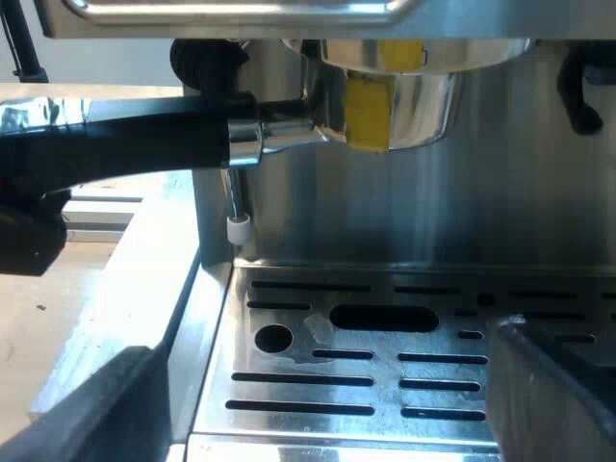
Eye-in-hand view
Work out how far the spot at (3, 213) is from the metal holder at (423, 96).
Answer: The real-world distance between the spot at (3, 213) and the metal holder at (423, 96) is approximately 14.1 cm.
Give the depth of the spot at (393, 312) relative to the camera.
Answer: From the viewpoint of this photo, the spot at (393, 312) is 31.2 cm away.
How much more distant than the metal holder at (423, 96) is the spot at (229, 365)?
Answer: The depth of the spot at (229, 365) minus the depth of the metal holder at (423, 96) comes out to 8.5 cm.
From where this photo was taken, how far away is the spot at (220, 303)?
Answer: From the viewpoint of this photo, the spot at (220, 303) is 32.3 cm away.
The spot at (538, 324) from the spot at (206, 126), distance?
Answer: The spot at (538, 324) and the spot at (206, 126) sit about 19.7 cm from each other.
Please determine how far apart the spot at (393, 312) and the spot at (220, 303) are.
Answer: A string stretched from the spot at (393, 312) to the spot at (220, 303) would measure 9.4 cm.
